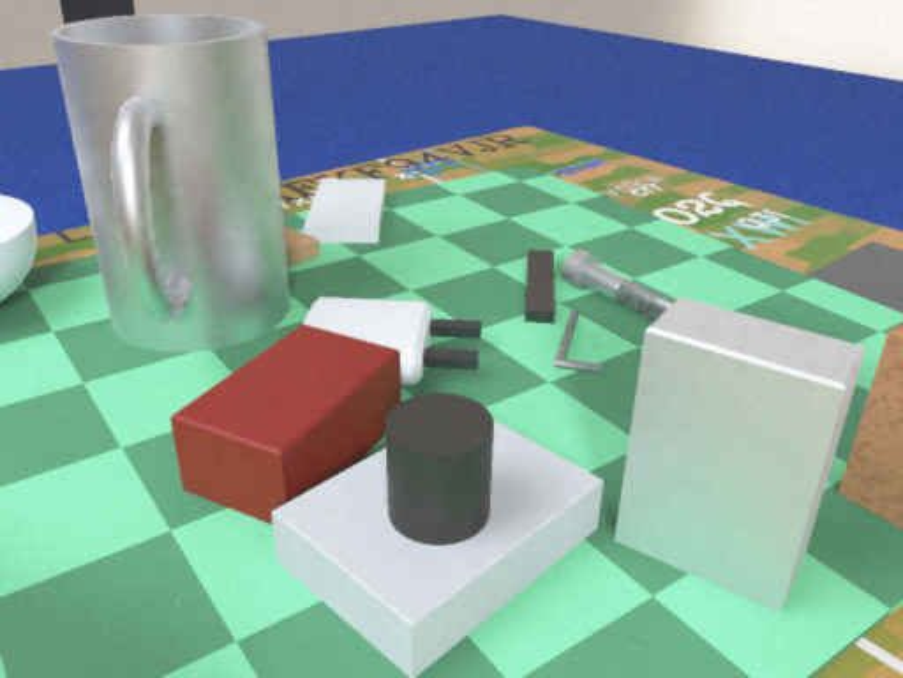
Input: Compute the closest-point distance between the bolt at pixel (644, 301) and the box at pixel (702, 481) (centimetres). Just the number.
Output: 9.7
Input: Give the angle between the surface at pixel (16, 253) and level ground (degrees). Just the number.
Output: 83
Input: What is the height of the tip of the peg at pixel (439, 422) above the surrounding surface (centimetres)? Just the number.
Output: 2.6
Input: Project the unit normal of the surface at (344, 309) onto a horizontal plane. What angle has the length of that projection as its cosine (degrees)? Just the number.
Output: 90
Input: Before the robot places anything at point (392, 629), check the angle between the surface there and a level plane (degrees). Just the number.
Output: 90
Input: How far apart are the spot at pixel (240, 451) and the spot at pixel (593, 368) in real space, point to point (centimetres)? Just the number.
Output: 13.0
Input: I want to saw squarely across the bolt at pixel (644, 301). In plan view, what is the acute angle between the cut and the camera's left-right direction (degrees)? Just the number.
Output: 36
